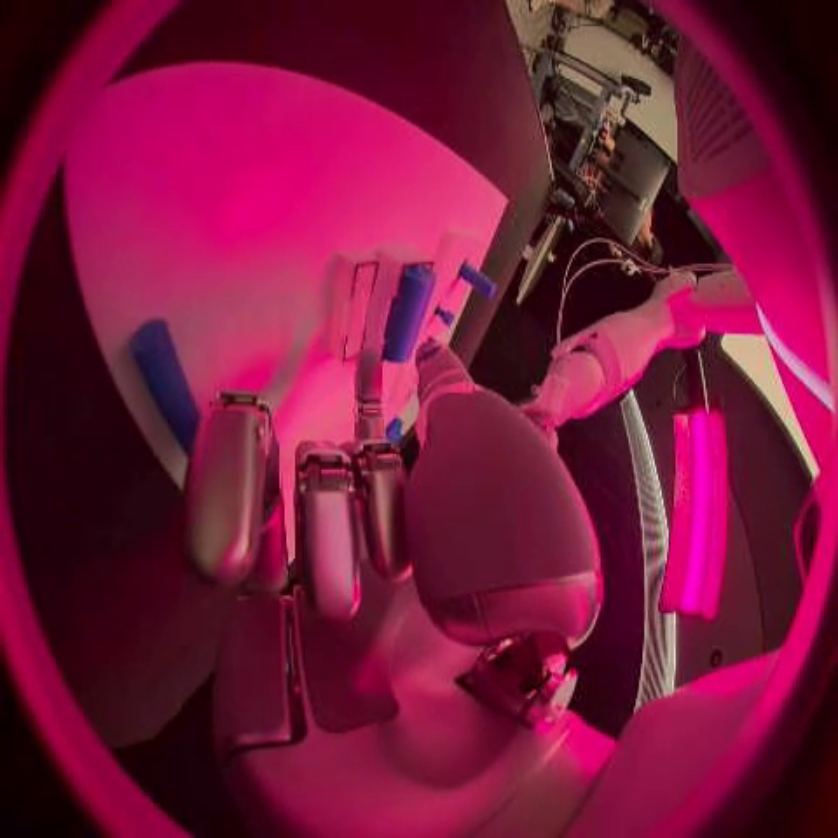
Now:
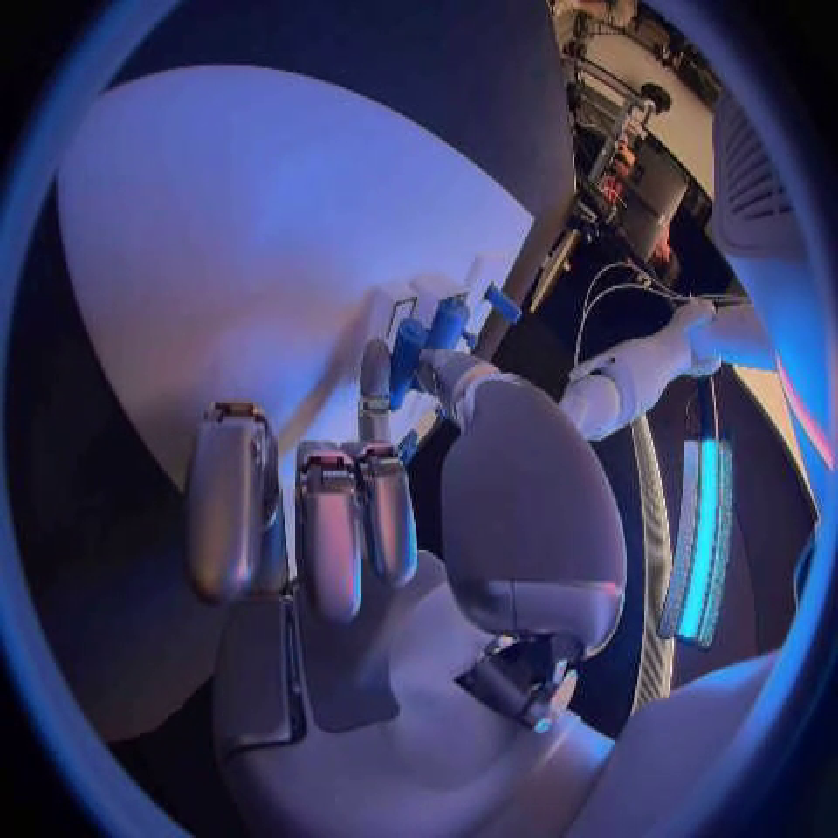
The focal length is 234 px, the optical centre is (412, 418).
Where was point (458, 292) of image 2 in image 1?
[424, 259]
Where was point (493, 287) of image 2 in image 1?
[467, 264]
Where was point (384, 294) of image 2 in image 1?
[346, 259]
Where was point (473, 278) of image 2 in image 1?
[444, 253]
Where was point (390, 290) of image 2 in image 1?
[351, 256]
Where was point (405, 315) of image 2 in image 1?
[368, 279]
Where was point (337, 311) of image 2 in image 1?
[302, 276]
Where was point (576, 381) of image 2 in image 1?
[558, 359]
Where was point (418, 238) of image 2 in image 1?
[379, 208]
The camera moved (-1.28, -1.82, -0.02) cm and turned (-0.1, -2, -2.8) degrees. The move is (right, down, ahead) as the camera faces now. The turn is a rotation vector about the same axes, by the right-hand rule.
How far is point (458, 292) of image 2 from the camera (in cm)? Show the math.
Match in image 1: (424, 259)
Lens distortion: too large to triangulate
Depth by eye ≈ 14.2 cm
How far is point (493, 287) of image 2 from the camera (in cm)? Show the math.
Match in image 1: (467, 264)
Lens distortion: too large to triangulate
Depth by eye ≈ 22.5 cm
